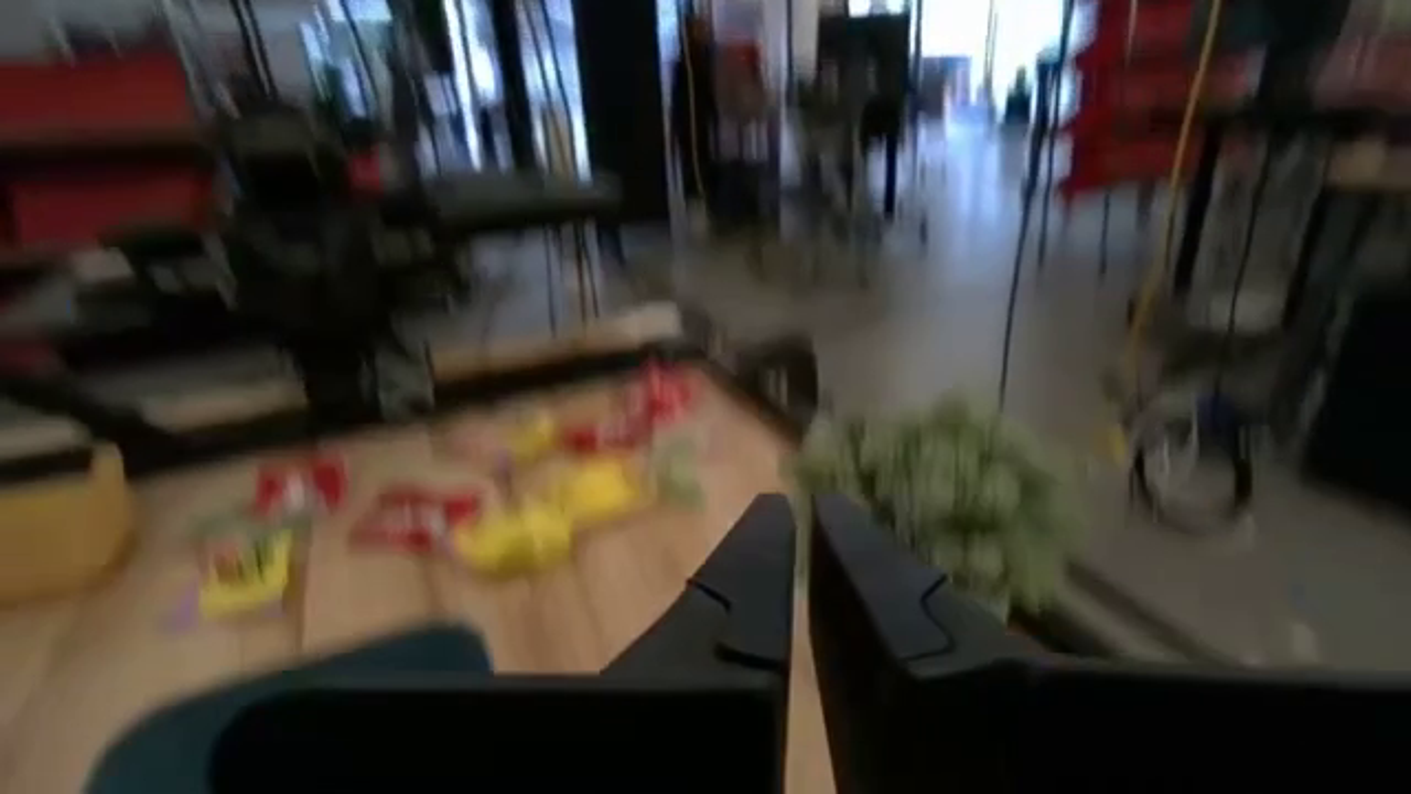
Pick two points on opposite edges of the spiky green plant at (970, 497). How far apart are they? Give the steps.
Actual size ≈ 13.0 cm
Edges: (844, 419), (1068, 559)
Size in pixels = √((1068 − 844)² + (559 − 419)²) = 264 px
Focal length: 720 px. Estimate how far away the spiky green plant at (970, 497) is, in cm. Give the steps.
Depth = focal length × actual size / size in pixels = 720 × 13.0 / 264 = 35.5 cm
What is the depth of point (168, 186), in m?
2.208
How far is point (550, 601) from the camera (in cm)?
45.3
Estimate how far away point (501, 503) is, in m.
0.556
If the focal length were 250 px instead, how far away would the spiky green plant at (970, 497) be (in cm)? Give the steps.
Depth = focal length × actual size / size in pixels = 250 × 13.0 / 264 = 12.3 cm
